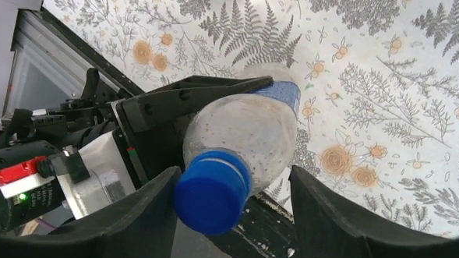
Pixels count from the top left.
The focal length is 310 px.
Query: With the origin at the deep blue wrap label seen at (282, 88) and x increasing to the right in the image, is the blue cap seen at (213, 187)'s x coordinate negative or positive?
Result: Negative.
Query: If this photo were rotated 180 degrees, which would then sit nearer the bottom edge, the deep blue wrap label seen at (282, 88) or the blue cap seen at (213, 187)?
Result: The deep blue wrap label.
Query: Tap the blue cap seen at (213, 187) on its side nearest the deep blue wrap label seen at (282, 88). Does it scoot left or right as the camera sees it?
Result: Left.
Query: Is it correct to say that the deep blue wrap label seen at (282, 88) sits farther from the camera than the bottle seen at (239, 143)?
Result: Yes.
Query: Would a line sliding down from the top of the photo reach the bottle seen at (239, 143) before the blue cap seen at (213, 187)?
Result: Yes.
